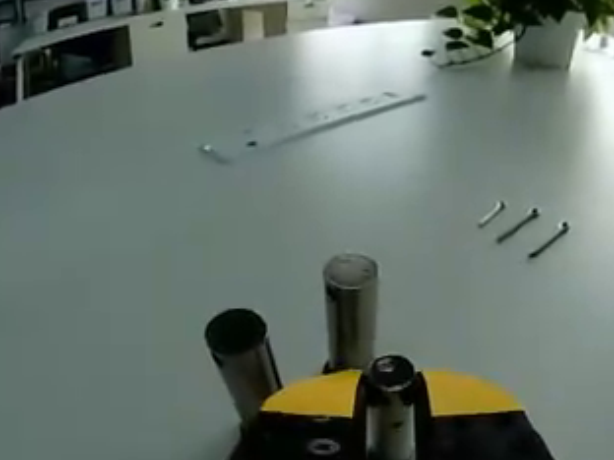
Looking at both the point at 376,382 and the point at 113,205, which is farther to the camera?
the point at 113,205

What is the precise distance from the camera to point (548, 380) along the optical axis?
0.163m

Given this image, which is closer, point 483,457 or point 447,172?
point 483,457

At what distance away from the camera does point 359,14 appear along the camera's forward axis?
329.2cm

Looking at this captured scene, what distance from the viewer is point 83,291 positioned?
0.235m

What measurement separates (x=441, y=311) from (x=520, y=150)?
0.245 m

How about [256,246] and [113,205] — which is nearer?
[256,246]

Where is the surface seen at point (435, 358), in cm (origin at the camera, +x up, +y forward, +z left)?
(-6.3, 18.5, -5.9)

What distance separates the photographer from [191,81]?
0.643 meters

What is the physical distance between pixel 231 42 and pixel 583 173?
13.336 ft

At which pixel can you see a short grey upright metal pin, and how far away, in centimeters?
(394, 413), 11.4 centimeters

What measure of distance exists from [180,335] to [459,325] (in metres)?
0.145

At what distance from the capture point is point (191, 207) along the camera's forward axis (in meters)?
0.312

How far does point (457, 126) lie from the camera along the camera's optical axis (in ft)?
1.387

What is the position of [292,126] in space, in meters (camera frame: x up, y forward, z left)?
(0.110, 0.437, 0.017)

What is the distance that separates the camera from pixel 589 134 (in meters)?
0.400

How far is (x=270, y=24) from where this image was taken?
10.341 ft

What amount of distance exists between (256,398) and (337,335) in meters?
0.040
